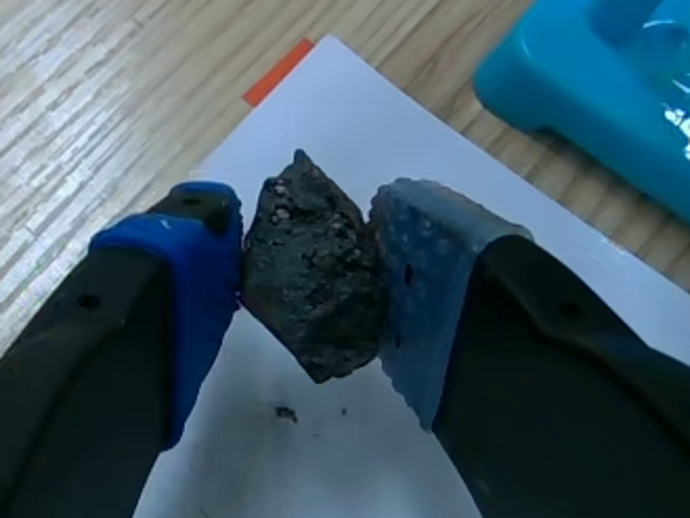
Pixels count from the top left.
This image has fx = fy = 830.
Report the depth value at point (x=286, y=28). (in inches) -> 6 in
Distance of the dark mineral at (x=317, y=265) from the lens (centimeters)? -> 13 cm
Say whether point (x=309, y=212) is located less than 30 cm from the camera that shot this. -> yes
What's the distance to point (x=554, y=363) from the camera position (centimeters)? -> 10 cm
